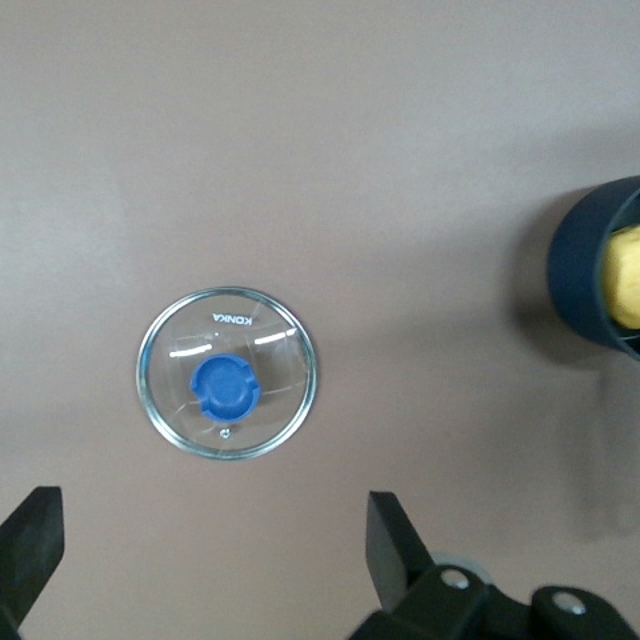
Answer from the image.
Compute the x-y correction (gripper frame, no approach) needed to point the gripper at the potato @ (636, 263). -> 13.2 in to the right, 3.6 in up
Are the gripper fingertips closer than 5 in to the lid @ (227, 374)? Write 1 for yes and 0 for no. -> 0
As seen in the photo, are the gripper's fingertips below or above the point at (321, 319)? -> below
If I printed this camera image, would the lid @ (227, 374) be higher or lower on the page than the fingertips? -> higher
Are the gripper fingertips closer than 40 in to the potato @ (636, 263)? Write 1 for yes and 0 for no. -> 1
